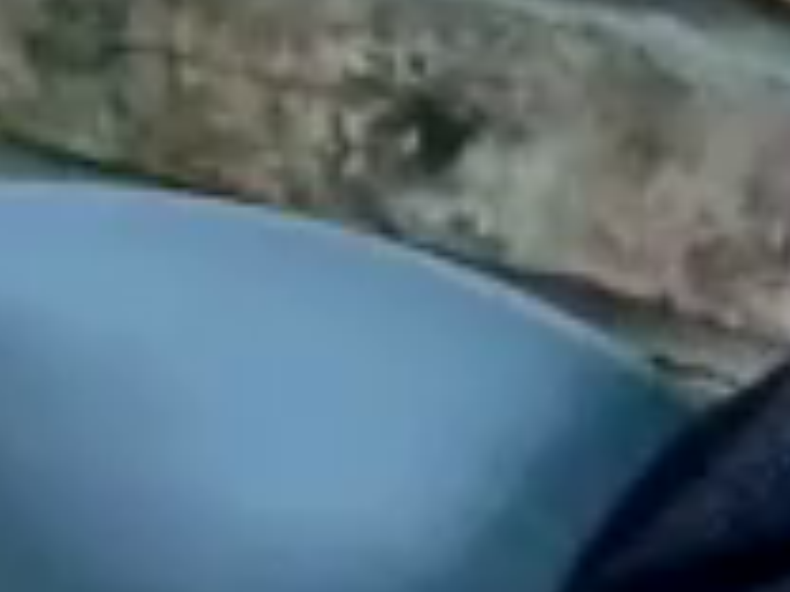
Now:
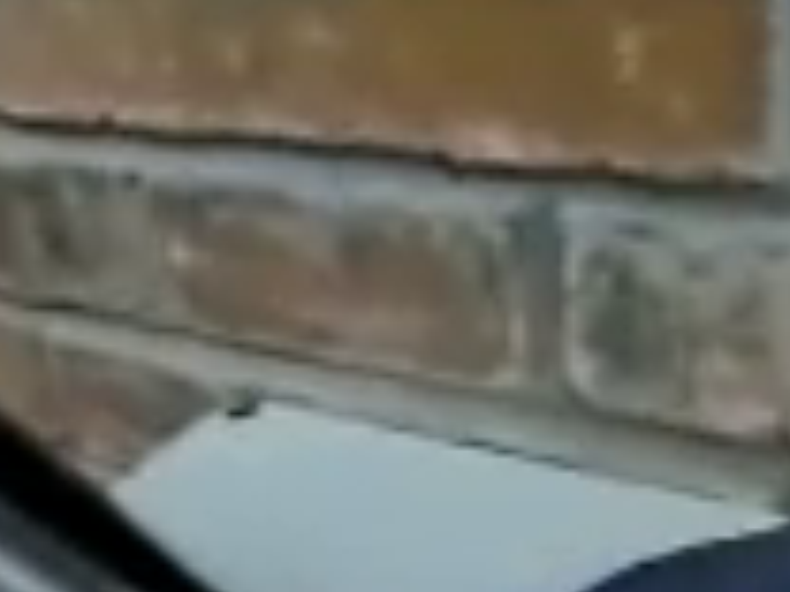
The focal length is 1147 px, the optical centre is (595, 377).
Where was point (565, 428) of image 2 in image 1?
out of view
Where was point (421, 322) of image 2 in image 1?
out of view
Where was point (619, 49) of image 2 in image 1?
out of view
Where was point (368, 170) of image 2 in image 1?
out of view
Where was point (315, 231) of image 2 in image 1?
out of view
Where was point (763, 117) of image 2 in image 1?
out of view
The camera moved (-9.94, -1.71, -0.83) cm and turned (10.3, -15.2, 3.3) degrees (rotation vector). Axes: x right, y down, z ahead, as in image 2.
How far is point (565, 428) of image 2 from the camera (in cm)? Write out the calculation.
Match in image 1: out of view, so can't triangulate
Depth ~ 26.8 cm
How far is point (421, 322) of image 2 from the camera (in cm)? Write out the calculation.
Match in image 1: out of view, so can't triangulate
Depth ~ 27.0 cm
